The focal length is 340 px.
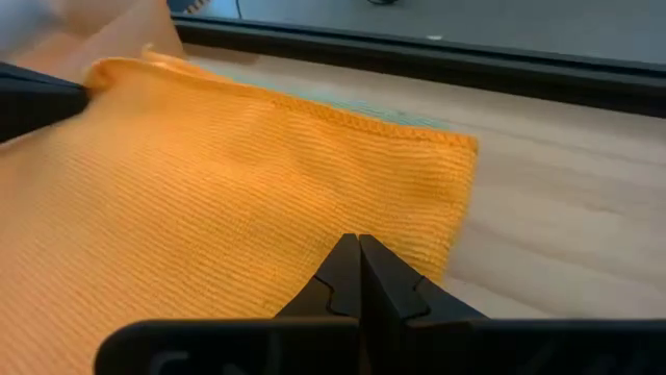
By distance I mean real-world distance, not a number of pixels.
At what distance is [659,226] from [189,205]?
0.209 meters

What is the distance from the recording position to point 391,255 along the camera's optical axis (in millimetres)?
88

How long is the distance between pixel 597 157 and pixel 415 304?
17.8 centimetres

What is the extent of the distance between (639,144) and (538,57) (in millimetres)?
73

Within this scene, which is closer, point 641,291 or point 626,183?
point 641,291

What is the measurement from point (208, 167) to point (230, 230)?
3.2 centimetres

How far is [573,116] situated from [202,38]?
1.013 feet

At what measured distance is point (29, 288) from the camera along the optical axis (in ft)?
0.413

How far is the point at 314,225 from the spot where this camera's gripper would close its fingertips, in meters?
0.020

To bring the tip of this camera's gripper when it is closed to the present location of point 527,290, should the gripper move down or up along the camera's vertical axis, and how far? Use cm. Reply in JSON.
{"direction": "down", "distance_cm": 2.7}

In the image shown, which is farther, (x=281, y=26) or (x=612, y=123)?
(x=281, y=26)

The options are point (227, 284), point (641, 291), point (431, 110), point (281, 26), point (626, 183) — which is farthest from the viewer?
point (281, 26)

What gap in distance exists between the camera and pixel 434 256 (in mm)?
108

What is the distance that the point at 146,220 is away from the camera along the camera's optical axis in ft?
0.434

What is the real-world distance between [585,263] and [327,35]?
22.5cm

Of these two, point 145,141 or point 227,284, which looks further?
point 145,141

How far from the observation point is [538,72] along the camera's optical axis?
199 mm

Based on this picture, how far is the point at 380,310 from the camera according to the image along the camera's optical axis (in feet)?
0.244

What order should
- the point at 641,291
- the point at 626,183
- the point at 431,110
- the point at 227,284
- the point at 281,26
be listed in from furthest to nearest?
1. the point at 281,26
2. the point at 431,110
3. the point at 626,183
4. the point at 641,291
5. the point at 227,284

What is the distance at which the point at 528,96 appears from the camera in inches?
8.38

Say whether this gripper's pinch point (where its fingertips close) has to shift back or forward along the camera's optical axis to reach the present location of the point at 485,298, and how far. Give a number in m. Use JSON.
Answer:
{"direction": "forward", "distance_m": 0.044}

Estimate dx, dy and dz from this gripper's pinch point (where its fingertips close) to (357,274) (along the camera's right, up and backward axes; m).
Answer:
(-0.005, -0.001, 0.033)

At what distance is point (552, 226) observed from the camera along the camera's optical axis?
165 millimetres

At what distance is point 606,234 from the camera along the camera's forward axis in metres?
0.158

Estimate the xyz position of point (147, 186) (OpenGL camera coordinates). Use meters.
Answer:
(-0.076, 0.001, -0.139)

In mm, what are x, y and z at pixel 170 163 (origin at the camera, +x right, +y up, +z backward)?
(-69, 11, -144)

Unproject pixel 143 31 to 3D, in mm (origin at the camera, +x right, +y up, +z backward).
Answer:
(-148, 124, -262)
